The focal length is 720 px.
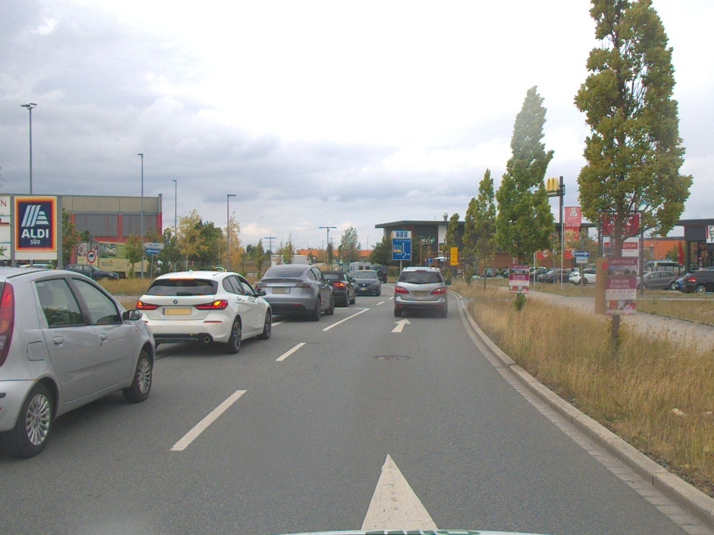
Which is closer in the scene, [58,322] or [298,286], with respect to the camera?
[58,322]

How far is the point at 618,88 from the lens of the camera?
36.2ft

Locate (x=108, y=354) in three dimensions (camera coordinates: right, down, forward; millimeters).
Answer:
(-2416, 805, 7119)

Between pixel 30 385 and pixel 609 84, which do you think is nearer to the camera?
pixel 30 385

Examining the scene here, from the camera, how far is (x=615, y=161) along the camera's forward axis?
35.1 feet

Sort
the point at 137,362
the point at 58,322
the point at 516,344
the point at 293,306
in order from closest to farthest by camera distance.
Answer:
1. the point at 58,322
2. the point at 137,362
3. the point at 516,344
4. the point at 293,306

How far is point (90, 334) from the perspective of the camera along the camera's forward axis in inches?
269

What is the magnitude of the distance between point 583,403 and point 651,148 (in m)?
4.22

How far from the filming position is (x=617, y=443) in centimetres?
611

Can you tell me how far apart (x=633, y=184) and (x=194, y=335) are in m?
7.48

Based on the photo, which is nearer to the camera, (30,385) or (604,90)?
(30,385)

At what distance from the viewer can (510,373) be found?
10759mm

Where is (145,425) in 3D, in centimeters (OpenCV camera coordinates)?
(-205, 147, 709)

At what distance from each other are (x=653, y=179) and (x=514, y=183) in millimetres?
11145

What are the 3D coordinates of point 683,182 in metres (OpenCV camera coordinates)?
(5.00, -1.24, 10.83)

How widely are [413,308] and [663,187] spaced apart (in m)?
12.5

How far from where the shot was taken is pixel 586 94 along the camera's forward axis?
441 inches

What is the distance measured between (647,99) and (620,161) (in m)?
0.99

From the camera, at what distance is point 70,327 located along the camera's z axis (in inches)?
258

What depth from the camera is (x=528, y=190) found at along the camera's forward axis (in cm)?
2164

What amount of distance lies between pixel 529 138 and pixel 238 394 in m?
15.4

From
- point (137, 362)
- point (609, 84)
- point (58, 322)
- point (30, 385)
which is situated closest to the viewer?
point (30, 385)

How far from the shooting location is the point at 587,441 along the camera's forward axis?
654cm
